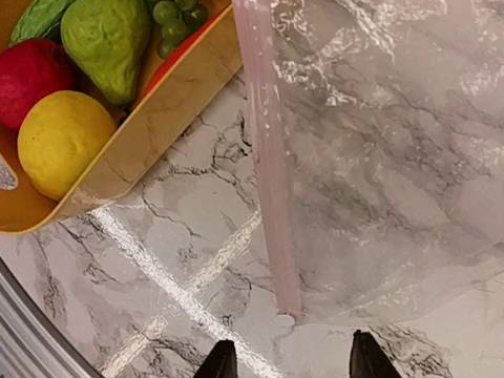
Q1. For a robot that picked up the lemon, which way would it carry it to reach the bag at column 439, row 79, left or right in the frame?
A1. right

Q2. Moving the gripper 60 mm ahead, are its fingertips carried past the lemon?
A2. no

Q3. Would the fingertips overshoot the bag at column 439, row 79 if the gripper advanced 400 mm?
A3. yes

